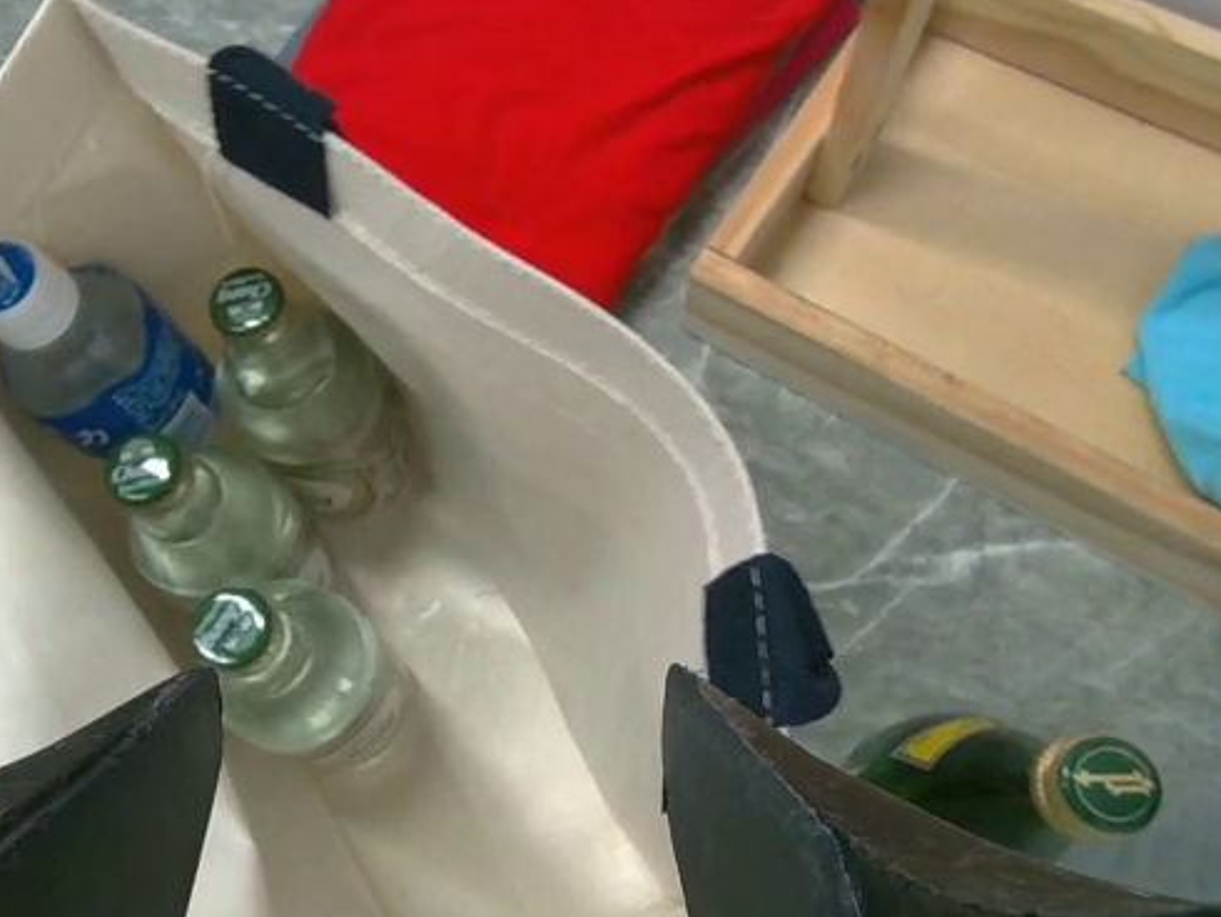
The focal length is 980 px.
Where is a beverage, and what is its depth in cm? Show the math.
Pixel: (93, 360)
Edges: (28, 411), (144, 294)
Size in pixels = √((144 - 28)² + (411 - 294)²) = 165 px
Physical size ≈ 5.7 cm
Depth = focal length · physical size / size in pixels = 980 · 5.7 / 165 = 33.9 cm
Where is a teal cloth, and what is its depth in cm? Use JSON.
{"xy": [1189, 365], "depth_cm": 44.4}
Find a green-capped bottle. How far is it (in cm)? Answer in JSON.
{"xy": [1025, 791], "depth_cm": 27.5}
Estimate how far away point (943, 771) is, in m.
0.318
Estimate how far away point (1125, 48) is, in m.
0.474
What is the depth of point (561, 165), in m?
0.481
